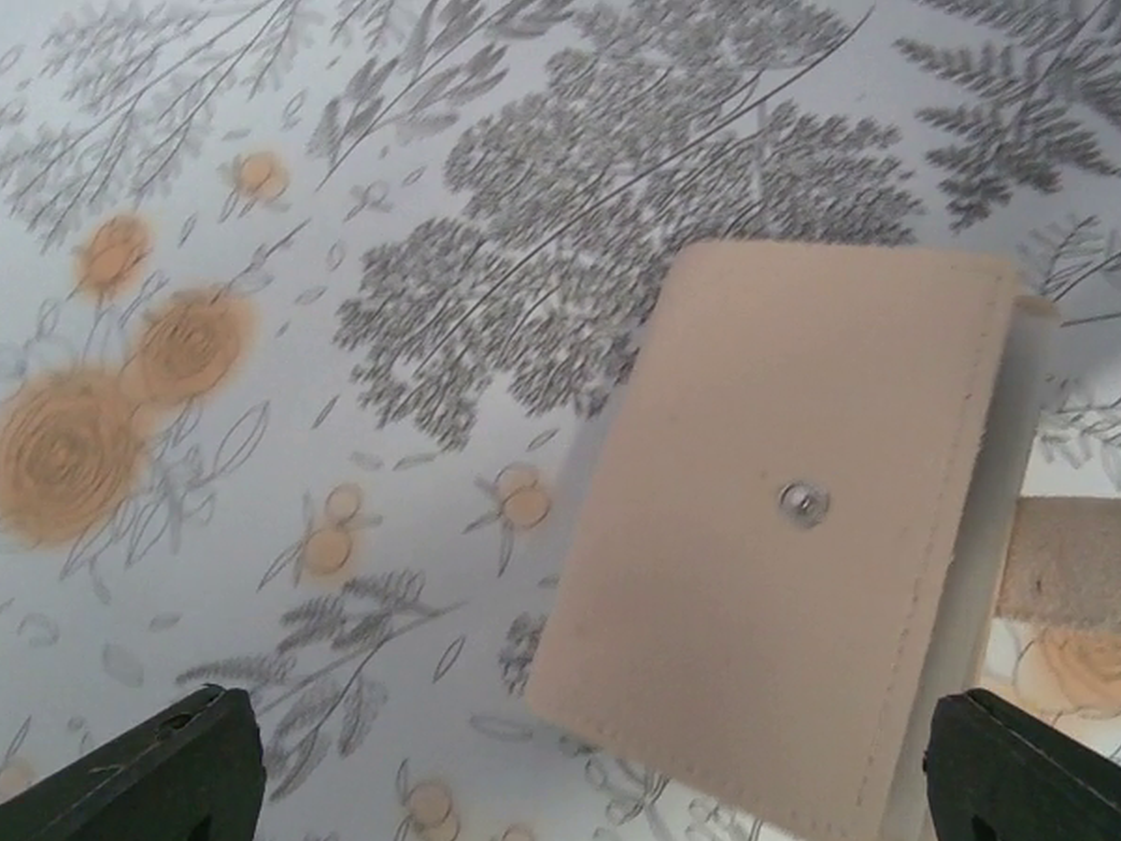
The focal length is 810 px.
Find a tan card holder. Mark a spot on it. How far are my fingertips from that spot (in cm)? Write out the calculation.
Where the fingertips would meet: pixel (596, 735), depth ≈ 9.5 cm
Tan card holder: pixel (817, 455), depth ≈ 14.8 cm
Ahead = object depth − fingertip depth = 14.8 − 9.5 = 5.3 cm
Right of the fingertips ≈ 4.1 cm
Down from the fingertips ≈ -3.2 cm
Distance = √(ahead² + right² + down²) = √(5.3² + 4.1² + (-3.2)²) = 7.4 cm
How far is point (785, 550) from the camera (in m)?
0.145
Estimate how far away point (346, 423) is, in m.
0.195
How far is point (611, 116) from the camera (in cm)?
20.8
